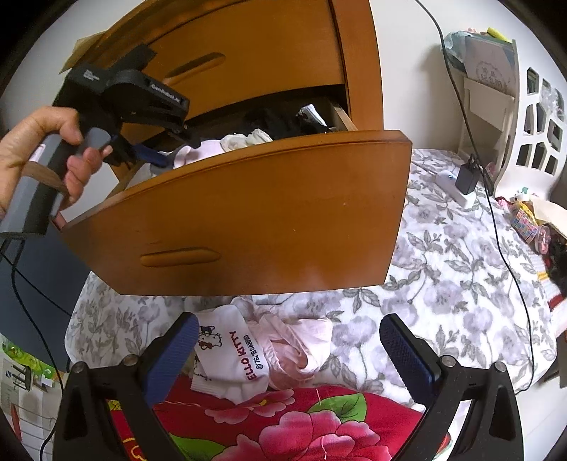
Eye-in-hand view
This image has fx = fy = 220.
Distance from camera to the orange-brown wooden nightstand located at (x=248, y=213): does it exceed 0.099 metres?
yes
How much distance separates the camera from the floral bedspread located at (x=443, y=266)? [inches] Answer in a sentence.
Seen from the camera, the floral bedspread located at (x=443, y=266) lies at a depth of 12.3 inches.
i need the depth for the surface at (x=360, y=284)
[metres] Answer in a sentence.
Looking through the camera, the surface at (x=360, y=284) is about 0.200 metres away.
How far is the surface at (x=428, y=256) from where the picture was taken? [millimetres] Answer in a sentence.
The estimated depth of the surface at (x=428, y=256) from the camera is 332 millimetres.
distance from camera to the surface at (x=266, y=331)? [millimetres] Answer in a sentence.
The surface at (x=266, y=331) lies at roughly 255 millimetres from the camera.
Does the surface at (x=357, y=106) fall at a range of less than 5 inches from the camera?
no
